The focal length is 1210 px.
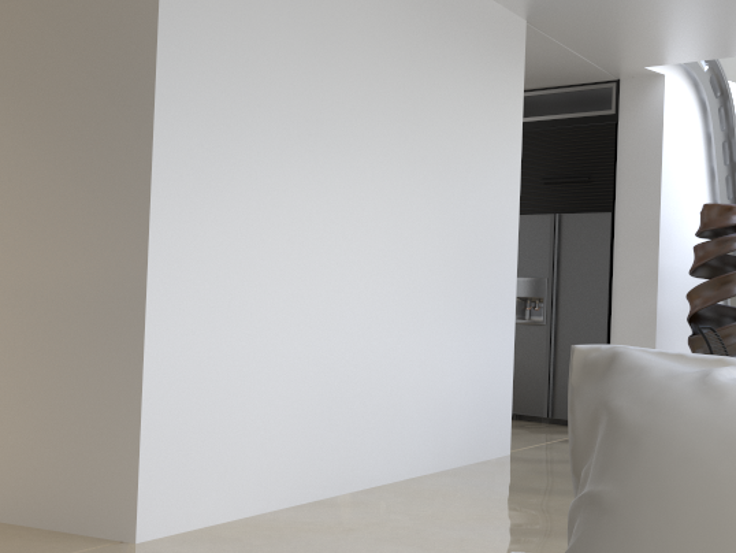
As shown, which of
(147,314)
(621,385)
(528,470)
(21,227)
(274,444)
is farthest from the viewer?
(528,470)

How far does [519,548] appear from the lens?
4876 mm

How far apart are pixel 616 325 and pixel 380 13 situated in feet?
14.6

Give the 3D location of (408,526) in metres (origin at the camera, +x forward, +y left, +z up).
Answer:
(5.28, -0.18, -1.09)

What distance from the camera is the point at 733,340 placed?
8936 mm

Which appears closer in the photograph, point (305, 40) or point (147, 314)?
point (147, 314)

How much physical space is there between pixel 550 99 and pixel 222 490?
6.77 meters

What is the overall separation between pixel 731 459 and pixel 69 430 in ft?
13.6

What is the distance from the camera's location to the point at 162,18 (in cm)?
477

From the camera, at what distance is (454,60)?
7.14m

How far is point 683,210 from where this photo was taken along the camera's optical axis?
9948 mm

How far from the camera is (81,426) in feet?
15.9

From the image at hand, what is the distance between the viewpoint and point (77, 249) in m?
4.91

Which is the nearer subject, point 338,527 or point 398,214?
point 338,527

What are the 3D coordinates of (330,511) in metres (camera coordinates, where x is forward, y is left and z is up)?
(5.60, 0.17, -1.08)

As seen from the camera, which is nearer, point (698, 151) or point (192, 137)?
point (192, 137)

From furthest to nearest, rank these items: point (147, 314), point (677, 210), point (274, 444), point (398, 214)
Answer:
point (677, 210)
point (398, 214)
point (274, 444)
point (147, 314)

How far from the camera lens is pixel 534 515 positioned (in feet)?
18.6

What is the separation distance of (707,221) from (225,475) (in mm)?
5157

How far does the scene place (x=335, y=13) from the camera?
593 centimetres

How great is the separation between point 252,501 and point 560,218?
5.58 meters

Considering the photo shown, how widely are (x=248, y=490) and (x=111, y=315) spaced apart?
1084 mm

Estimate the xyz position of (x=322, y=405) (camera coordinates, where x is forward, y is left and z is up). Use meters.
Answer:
(5.90, 0.22, -0.63)
